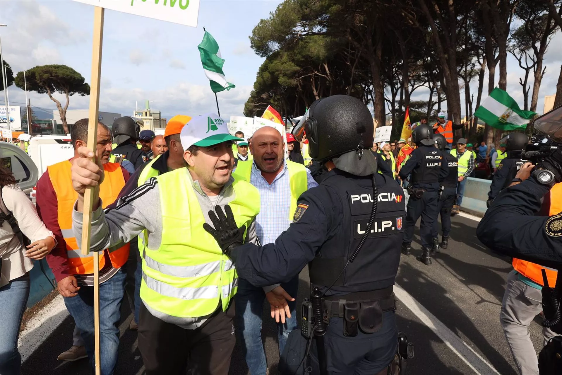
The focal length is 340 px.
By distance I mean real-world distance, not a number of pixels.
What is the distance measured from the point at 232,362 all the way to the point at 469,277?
3494 mm

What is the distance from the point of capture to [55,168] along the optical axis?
2.24 meters

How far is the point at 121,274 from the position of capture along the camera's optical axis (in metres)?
2.47

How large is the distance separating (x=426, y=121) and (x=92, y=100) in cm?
1253

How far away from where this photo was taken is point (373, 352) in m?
1.69

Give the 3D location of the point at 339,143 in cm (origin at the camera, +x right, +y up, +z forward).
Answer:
(30, 22, 175)

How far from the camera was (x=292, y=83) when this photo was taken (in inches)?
1039

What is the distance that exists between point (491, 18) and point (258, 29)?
14.6m

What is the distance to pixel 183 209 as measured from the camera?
1754 mm

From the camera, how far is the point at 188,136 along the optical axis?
1.82 meters

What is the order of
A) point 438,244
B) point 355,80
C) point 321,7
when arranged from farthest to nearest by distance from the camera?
point 355,80 → point 321,7 → point 438,244

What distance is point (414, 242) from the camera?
21.3 feet

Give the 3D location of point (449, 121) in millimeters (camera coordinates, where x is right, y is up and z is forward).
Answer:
(4723, 1854, 9547)

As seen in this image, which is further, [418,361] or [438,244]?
[438,244]

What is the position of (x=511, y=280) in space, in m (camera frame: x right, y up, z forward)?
(1.66, -0.67, 2.44)

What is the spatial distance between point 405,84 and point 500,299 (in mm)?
17370

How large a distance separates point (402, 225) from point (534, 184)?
1.95 ft

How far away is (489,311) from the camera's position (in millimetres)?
3723

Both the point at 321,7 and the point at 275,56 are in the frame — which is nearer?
the point at 321,7

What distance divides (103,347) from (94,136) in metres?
1.65

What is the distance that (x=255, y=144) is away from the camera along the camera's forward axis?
2.78m

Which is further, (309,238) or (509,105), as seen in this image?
(509,105)

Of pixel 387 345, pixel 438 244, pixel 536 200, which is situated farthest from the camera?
pixel 438 244
